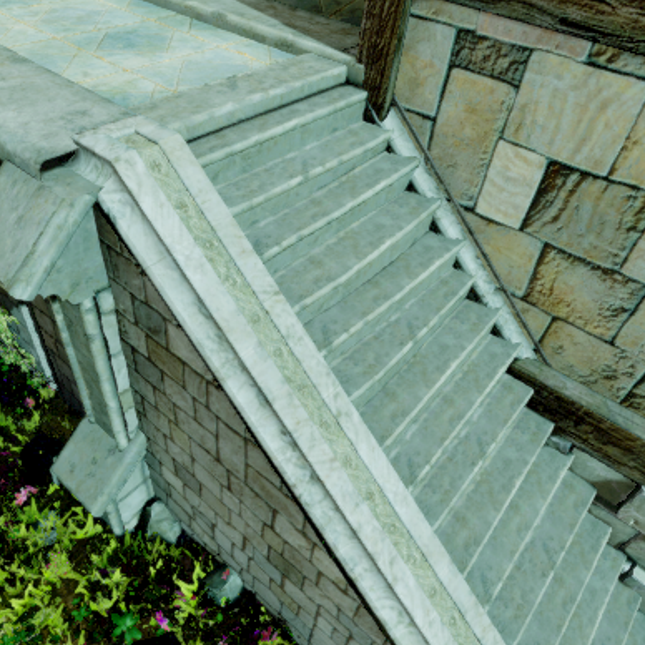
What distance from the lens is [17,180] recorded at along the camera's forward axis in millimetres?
2969

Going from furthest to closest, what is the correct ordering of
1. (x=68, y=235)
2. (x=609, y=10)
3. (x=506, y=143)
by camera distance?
(x=506, y=143), (x=609, y=10), (x=68, y=235)

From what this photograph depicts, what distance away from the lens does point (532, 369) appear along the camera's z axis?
4774mm

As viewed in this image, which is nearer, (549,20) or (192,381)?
(192,381)

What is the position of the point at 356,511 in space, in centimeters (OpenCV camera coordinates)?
(19, 115, 318)

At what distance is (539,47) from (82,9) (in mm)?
4237

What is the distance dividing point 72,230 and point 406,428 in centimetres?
260

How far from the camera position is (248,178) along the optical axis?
3729 mm

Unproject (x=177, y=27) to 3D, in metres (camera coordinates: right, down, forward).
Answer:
(-1.39, -2.75, 5.04)

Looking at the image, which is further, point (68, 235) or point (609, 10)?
point (609, 10)

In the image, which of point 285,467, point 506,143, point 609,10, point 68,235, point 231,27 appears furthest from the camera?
point 231,27

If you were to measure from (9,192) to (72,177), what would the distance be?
0.37 m

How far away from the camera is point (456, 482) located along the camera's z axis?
3962mm

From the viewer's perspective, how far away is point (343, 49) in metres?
4.64

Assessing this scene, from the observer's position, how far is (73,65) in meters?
4.09

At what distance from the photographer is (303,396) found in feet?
10.5

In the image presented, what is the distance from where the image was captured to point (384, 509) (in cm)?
335

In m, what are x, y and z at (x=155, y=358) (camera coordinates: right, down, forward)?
(-1.13, 0.25, 3.48)

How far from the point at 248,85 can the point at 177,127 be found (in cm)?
87

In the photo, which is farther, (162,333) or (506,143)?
(506,143)

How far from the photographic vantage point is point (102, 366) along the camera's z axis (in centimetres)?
372

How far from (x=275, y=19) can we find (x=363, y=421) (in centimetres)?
395

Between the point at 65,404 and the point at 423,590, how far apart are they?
505cm
